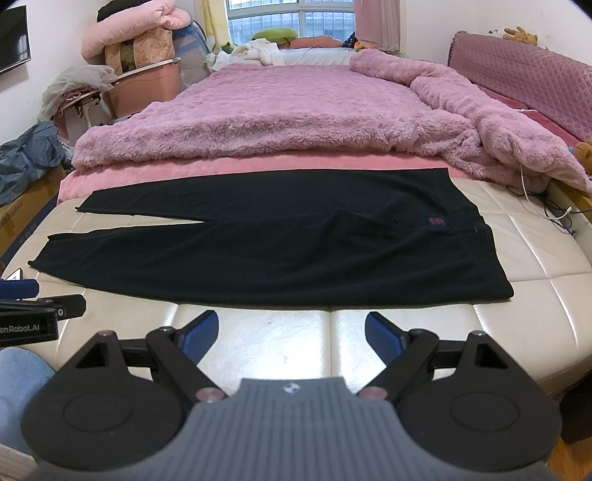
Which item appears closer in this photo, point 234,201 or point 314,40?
point 234,201

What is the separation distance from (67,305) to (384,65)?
185.3 cm

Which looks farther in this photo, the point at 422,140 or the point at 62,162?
the point at 62,162

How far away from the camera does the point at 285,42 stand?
210.4cm

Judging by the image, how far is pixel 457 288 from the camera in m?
0.334

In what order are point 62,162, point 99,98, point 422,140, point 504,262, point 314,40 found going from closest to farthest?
point 504,262 → point 422,140 → point 62,162 → point 99,98 → point 314,40

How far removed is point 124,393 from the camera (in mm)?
51

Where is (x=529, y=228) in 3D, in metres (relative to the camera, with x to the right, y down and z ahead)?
(0.494, -0.042, 0.422)

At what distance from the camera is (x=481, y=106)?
1.782 ft

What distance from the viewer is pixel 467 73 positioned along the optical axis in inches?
61.53

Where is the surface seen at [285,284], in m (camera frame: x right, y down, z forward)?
(-0.010, 0.048, 0.368)

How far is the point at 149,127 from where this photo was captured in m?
0.651

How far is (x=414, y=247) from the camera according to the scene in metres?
0.389

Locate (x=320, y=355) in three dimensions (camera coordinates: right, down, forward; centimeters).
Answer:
(3.1, 12.0, 29.5)

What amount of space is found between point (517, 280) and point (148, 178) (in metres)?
0.843

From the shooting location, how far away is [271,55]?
6.283ft

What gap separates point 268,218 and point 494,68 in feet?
6.605

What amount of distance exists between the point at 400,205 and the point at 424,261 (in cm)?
13.0

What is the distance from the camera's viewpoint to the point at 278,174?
592 millimetres

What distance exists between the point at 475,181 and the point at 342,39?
2680 millimetres

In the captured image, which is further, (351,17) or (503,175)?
(351,17)

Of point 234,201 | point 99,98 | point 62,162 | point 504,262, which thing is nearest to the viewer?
point 504,262

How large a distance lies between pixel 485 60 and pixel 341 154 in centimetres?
183.3
